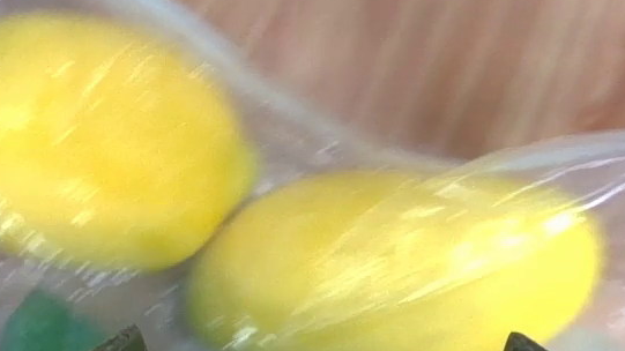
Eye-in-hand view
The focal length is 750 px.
[request] Tell me the distance from the camera to pixel (50,24). Use millimeters. Leave out the unit.
[reply] 196
[request] From this vantage point, how far off is pixel (259,251), in millimeters? Leave out the unit.
[reply] 201
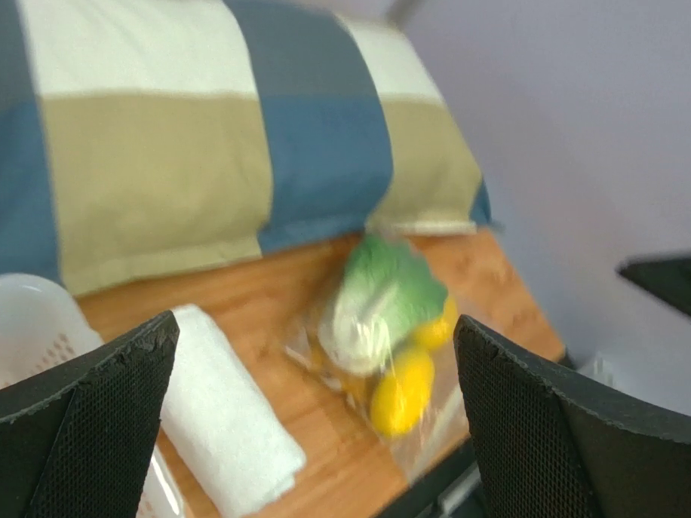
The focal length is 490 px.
[request] Tell me the distance from the camera to pixel (160,374). Use millimeters. Leave out the unit.
[reply] 130
[request] From this vantage point, how far off is pixel (129,353), in millimeters? Leave out the unit.
[reply] 109
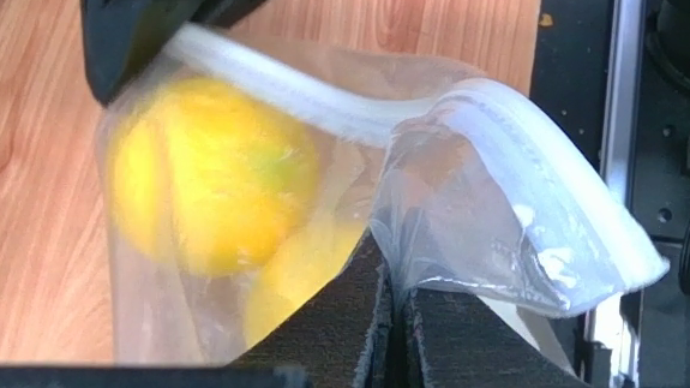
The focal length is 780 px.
[request] Tell me the distance from the camera to pixel (333,359). Use millimeters. Leave out the unit.
[reply] 83
[request] From this vantage point, how far off is pixel (105,298), in millimeters? Leave out the unit.
[reply] 368
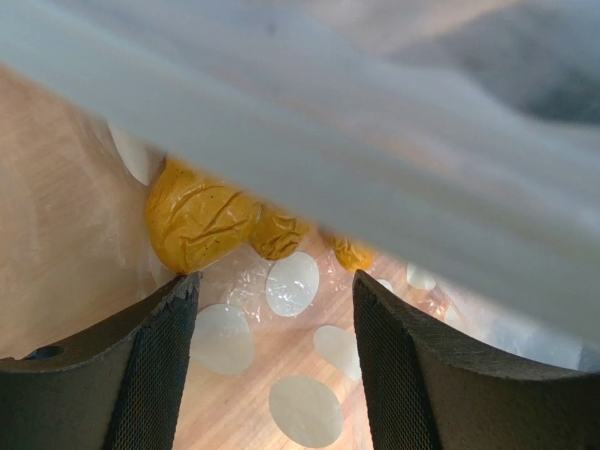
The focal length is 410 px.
[request] Tell me the distance from the camera to pixel (8,174). Use millimeters. Leave out the unit.
[reply] 111
[request] From this vantage point, how far off is pixel (214,64), in millimeters? Leave out the unit.
[reply] 150
